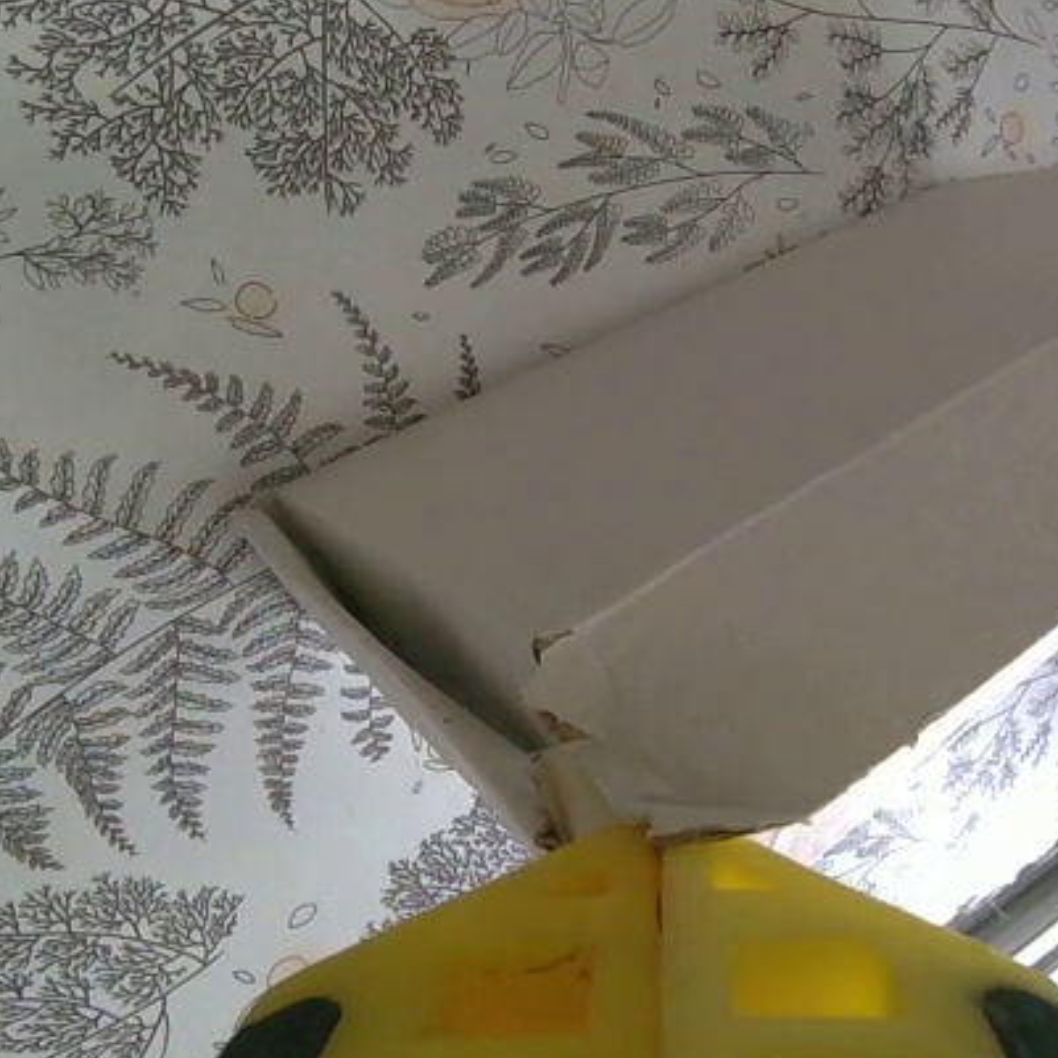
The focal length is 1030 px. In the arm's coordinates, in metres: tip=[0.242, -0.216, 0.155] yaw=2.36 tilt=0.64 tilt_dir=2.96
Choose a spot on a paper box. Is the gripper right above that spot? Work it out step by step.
Paper box: pixel (676, 579)
Going straight down, the gripper lands at: (536, 785)
Error right in the picture ≈ 0.014 m
Error up in the picture ≈ 0.023 m
Picture right, in the arm's axes = (cos(yaw), sin(yaw)) = (cos(2.36), sin(2.36)) = (-0.710, 0.704)
Picture up, in the arm's axes = (-sin(yaw), cos(yaw)) = (-0.704, -0.710)
Move = error right · picture right + error up · picture up = 0.014 · (-0.710, 0.704) + 0.023 · (-0.704, -0.710) = (-0.026, -0.006) m
New position = tip + move = (0.242, -0.216) + (-0.026, -0.006) = (0.216, -0.222) m
Length of the move = √((-0.026)² + (-0.006)²) = 0.027 m
Lined up (within 0.02 m)? 0.027 ≥ 0.02, so no
